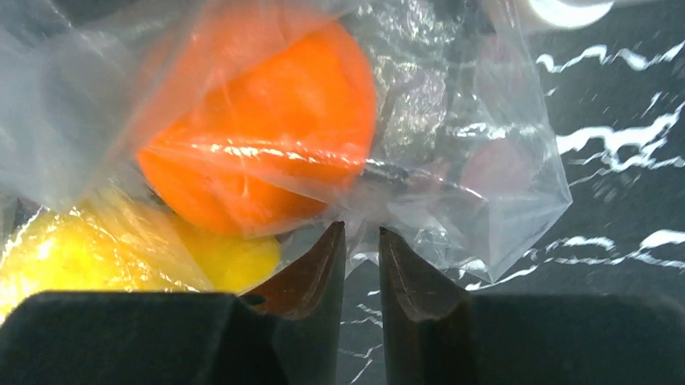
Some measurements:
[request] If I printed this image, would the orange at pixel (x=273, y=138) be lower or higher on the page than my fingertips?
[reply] higher
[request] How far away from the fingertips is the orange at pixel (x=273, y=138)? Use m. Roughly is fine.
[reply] 0.05 metres
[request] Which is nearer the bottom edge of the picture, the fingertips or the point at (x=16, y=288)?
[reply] the point at (x=16, y=288)
